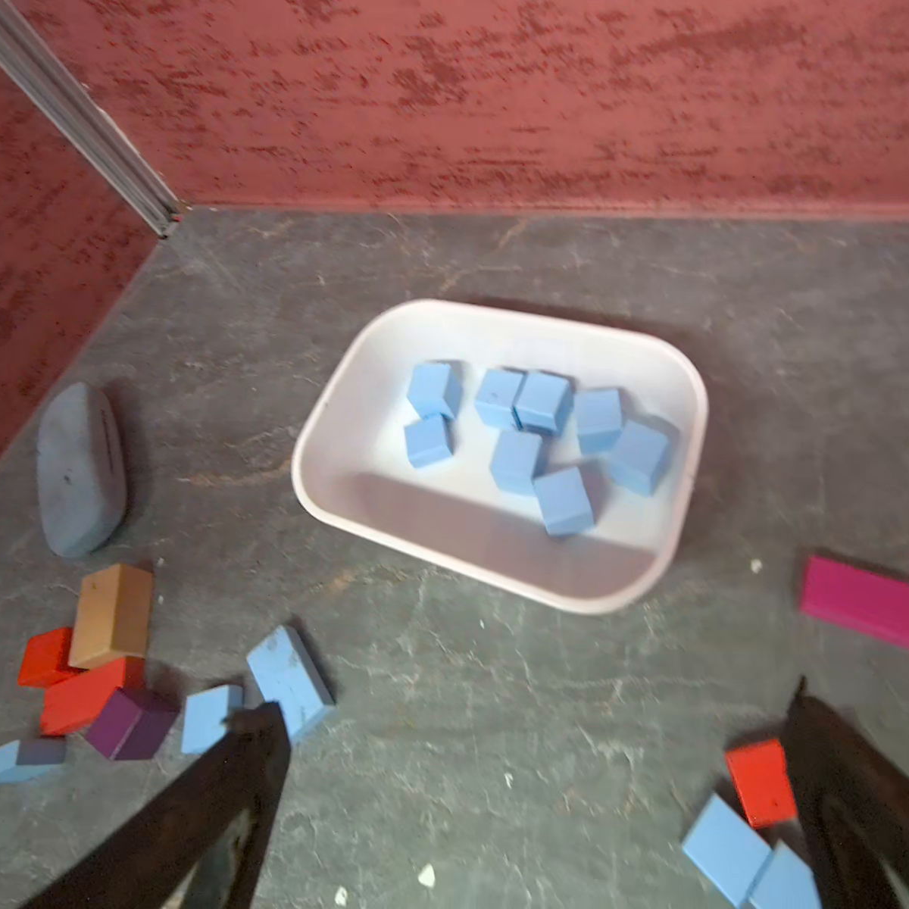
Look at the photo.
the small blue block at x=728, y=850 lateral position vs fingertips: Right by 9.2cm
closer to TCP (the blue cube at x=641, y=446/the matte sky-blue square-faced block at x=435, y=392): The blue cube
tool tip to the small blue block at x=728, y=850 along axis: 7.2cm
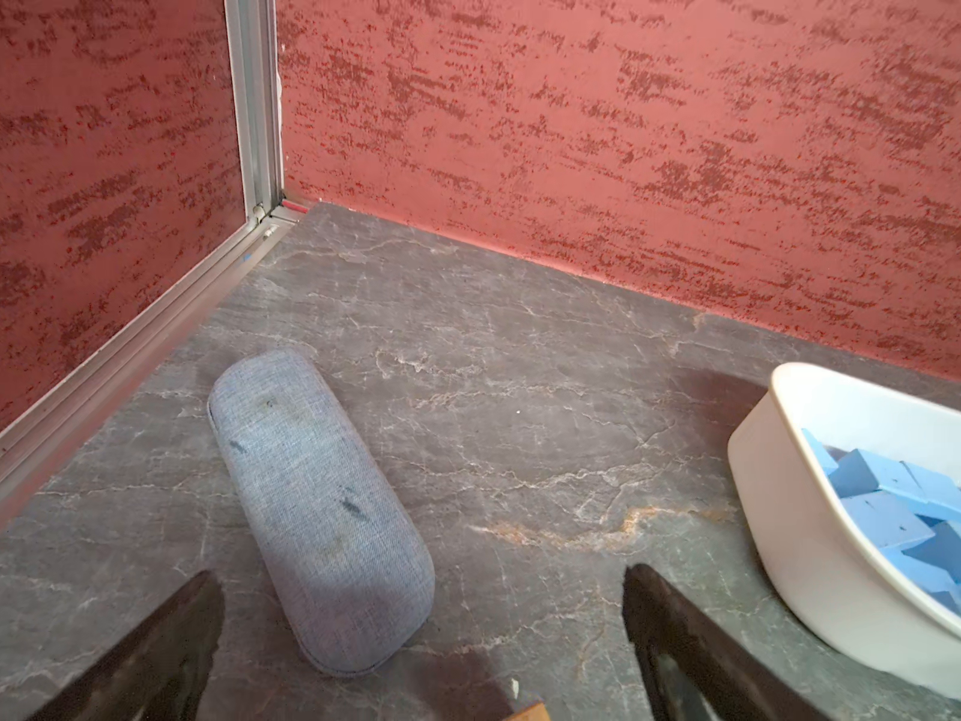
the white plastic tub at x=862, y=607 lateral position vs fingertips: Right by 19.9cm
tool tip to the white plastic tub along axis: 5.3cm
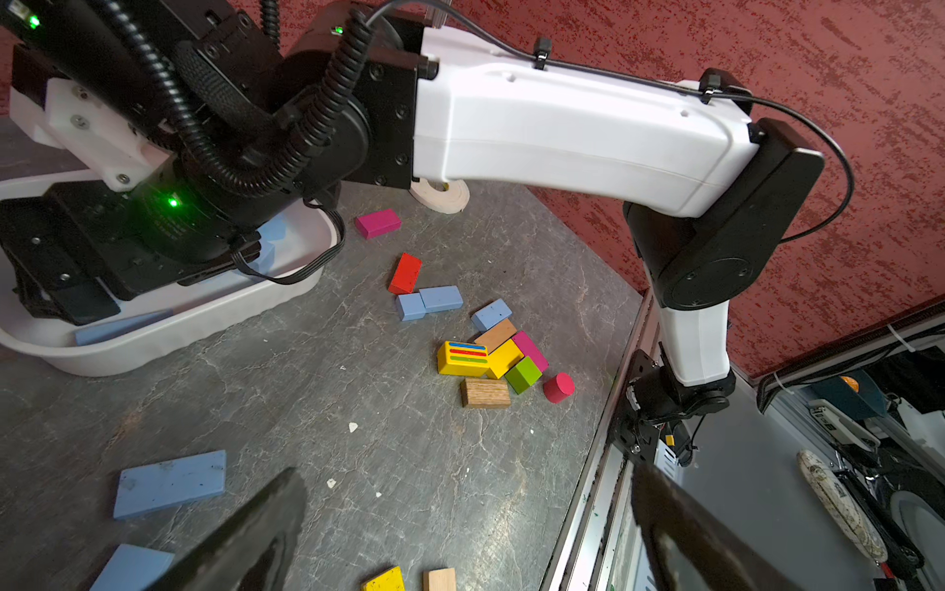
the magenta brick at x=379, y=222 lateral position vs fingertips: Left by 12.8cm
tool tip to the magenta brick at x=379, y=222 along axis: 40.7cm
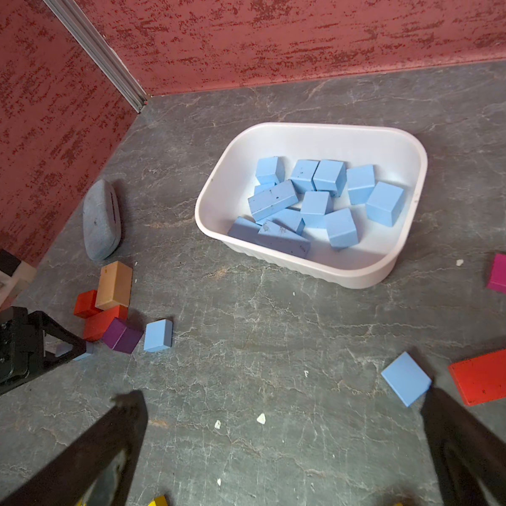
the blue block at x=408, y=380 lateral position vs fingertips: Right by 10.6cm
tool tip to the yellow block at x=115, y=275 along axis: 27.4cm
